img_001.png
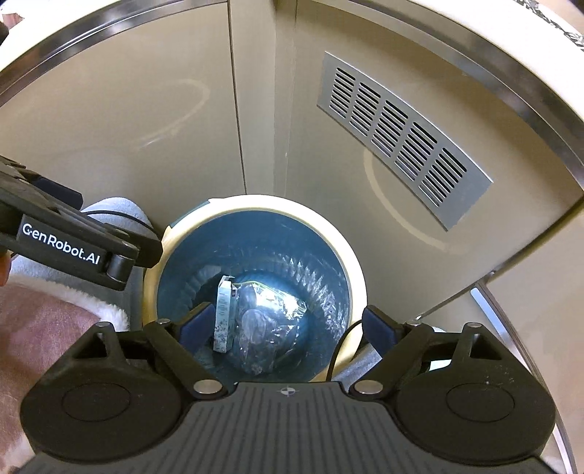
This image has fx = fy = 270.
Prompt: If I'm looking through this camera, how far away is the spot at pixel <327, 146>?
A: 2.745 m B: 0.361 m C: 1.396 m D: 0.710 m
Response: B

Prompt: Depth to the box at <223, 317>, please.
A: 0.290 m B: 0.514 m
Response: B

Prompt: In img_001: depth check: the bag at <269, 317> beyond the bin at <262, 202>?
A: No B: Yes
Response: B

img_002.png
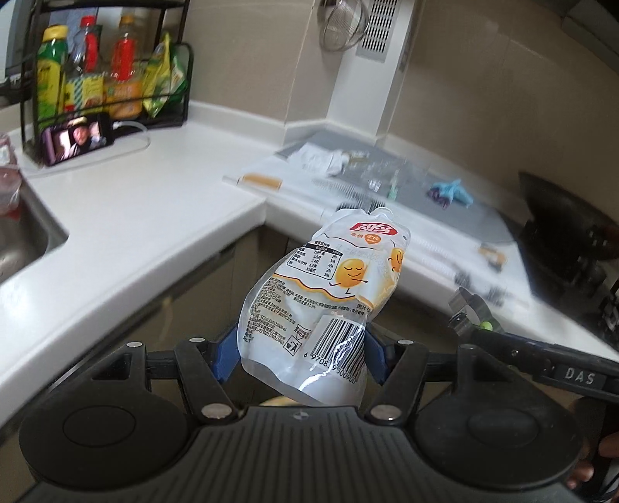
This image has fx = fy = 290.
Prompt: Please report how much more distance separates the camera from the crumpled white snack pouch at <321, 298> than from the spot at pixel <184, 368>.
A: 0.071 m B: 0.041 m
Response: A

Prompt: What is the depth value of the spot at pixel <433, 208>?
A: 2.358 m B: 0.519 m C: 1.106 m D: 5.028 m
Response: B

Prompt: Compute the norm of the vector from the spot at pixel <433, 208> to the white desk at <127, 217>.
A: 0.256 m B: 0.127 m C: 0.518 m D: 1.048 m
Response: C

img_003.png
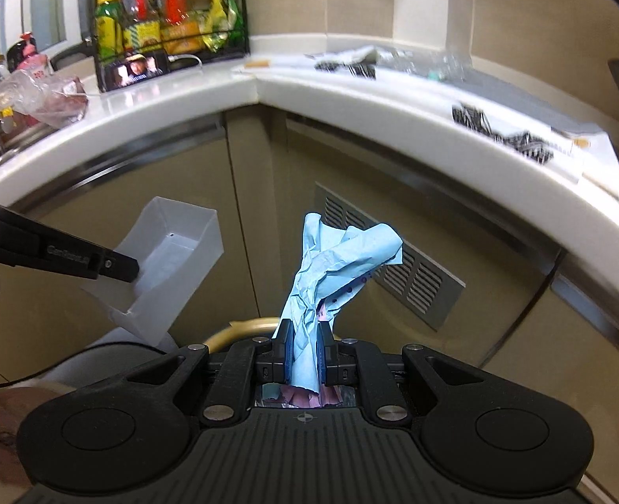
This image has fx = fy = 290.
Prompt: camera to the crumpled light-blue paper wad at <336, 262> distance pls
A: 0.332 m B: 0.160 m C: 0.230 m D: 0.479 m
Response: B

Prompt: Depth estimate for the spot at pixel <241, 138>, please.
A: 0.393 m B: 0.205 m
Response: A

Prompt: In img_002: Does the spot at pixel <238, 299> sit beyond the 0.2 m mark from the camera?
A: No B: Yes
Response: B

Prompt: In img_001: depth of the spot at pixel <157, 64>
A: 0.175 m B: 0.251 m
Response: B

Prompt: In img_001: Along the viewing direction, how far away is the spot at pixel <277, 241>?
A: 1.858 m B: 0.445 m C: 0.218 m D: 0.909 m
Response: B

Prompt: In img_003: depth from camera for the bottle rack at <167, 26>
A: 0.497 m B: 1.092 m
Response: A

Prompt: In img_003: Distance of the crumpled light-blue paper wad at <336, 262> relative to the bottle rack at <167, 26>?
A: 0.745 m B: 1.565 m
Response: A

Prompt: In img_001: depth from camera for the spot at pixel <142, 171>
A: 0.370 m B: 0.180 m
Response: A

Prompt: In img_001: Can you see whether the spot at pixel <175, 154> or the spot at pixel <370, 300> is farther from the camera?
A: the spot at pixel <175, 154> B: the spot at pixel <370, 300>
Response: B

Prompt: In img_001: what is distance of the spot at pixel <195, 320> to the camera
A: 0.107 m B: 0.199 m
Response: A

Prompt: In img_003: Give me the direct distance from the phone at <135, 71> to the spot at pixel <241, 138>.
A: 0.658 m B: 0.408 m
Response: B

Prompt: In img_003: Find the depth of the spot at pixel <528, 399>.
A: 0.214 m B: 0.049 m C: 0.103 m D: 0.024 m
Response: B

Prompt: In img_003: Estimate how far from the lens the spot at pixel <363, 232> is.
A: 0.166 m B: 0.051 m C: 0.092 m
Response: A

